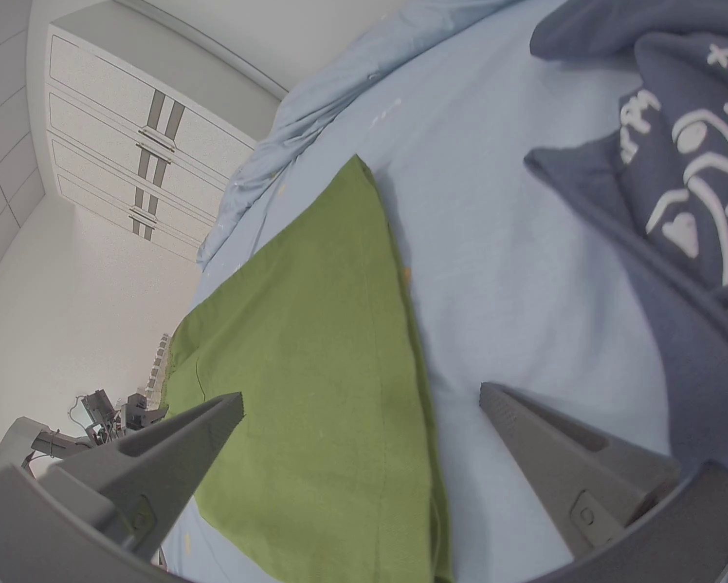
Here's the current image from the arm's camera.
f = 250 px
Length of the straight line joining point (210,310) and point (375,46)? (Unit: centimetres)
46.9 centimetres
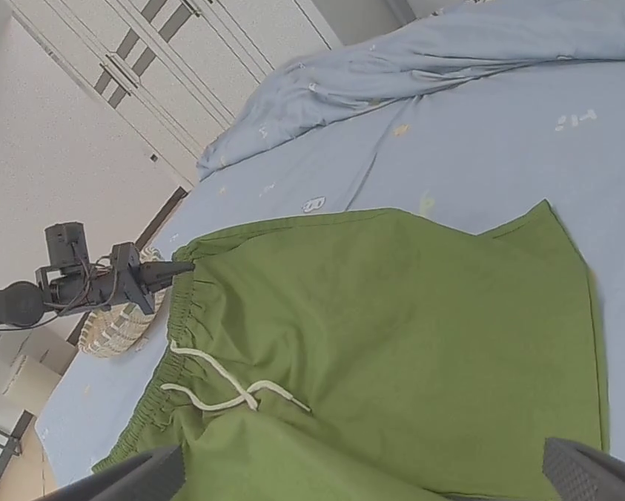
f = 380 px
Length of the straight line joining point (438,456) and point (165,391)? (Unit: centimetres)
37.2 centimetres
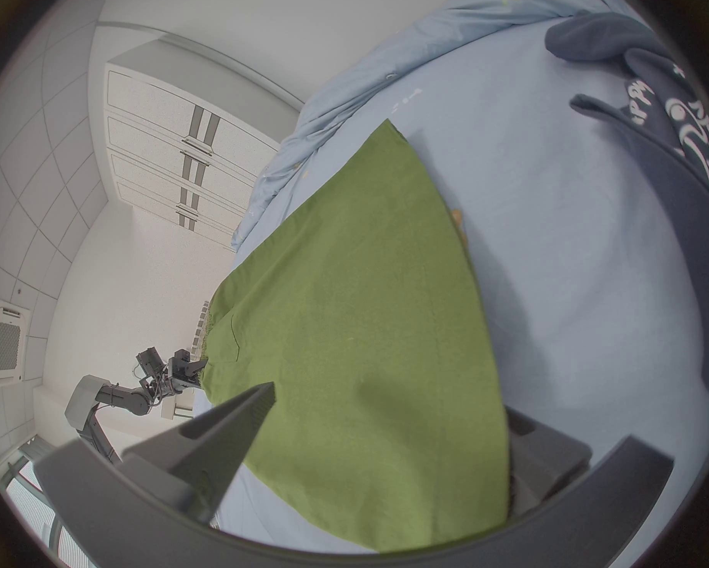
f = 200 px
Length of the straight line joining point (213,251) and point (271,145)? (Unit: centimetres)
169.2 centimetres
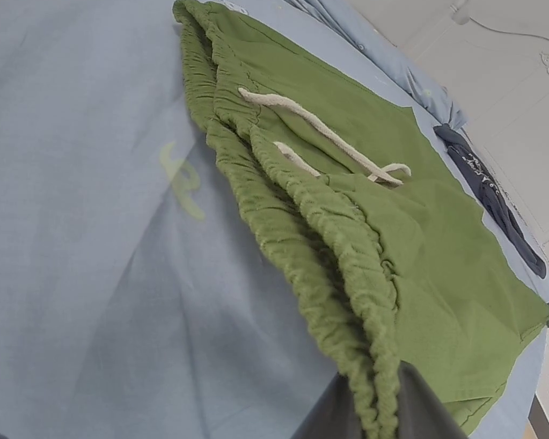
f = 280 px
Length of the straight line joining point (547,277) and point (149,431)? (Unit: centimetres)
95.9 centimetres
